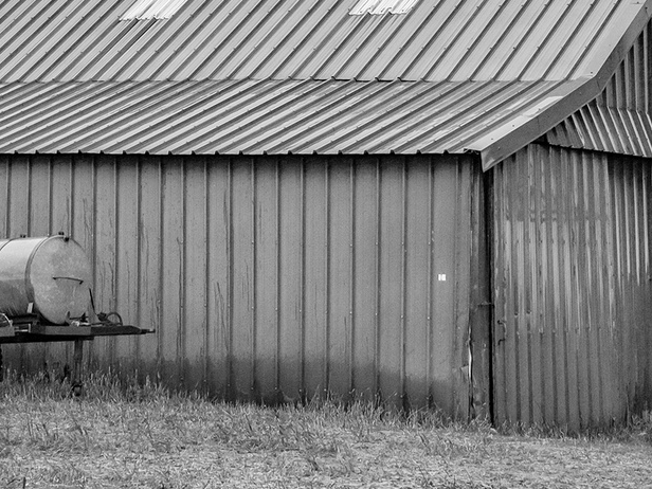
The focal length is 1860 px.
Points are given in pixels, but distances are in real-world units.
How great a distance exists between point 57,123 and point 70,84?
7.78 feet

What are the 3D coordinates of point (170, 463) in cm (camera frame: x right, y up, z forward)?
(-128, -180, 1545)

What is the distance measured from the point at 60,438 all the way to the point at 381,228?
5.18 metres

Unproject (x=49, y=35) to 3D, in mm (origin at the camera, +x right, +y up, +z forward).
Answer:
(-4094, 3089, 27360)

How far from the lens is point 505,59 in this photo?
75.3 ft

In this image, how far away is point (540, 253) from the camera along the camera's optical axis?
69.0ft

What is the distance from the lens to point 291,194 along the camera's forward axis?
20.8 meters

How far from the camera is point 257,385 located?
21.2 meters

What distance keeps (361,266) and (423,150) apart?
64.8 inches

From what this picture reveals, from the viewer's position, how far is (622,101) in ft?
76.0

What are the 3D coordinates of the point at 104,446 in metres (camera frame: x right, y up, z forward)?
(-1.93, -1.76, 16.32)

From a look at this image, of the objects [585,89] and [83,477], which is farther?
[585,89]

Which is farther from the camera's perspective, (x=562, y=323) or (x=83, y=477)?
(x=562, y=323)

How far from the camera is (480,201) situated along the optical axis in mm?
19832

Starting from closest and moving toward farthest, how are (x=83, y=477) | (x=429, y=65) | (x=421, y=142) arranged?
(x=83, y=477)
(x=421, y=142)
(x=429, y=65)

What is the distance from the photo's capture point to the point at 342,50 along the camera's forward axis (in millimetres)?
24431

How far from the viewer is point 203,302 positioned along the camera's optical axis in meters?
21.5

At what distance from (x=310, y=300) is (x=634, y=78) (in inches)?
219

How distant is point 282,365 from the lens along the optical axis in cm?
2100

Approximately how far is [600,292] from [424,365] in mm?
3454

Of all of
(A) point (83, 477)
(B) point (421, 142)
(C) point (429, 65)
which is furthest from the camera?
(C) point (429, 65)

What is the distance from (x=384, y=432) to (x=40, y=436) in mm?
3413

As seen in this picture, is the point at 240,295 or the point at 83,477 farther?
the point at 240,295
